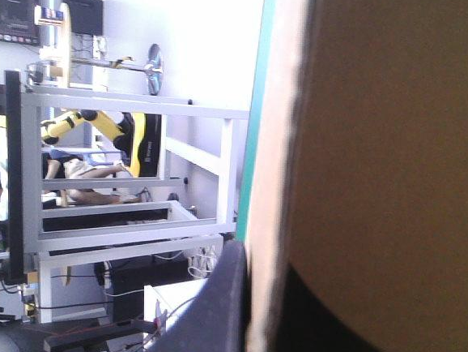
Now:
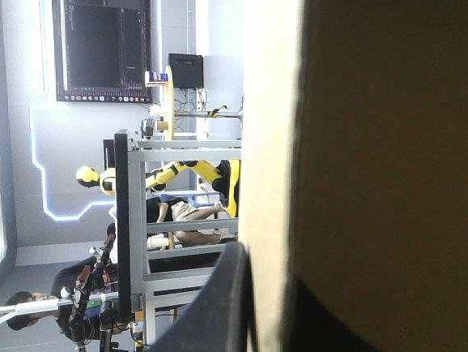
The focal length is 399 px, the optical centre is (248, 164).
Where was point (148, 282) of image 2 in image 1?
[43, 241]
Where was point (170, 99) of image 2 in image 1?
[66, 42]
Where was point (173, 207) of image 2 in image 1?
[66, 164]
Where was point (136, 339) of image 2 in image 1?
[27, 302]
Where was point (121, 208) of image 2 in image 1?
[12, 159]
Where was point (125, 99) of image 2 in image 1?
[7, 38]
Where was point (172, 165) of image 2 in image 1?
[68, 117]
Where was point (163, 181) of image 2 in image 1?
[57, 134]
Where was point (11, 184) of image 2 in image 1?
out of view
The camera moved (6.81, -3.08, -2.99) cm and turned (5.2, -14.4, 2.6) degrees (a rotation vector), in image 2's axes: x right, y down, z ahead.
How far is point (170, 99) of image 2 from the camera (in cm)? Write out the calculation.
Match in image 1: (66, 42)
Lens distortion: small
Corrected for the turn = (66, 42) rotated by (-5.2, 14.4, -2.6) degrees = (175, 94)
Parallax in x = 175 - 170 = 5 px, too small to triangulate
Depth by eye ~ 395.9 cm
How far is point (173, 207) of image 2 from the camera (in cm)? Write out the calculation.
Match in image 1: (66, 164)
Lens distortion: small
Corrected for the turn = (66, 164) rotated by (-5.2, 14.4, -2.6) degrees = (177, 205)
Parallax in x = 177 - 173 = 4 px, too small to triangulate
Depth by eye ~ 482.1 cm
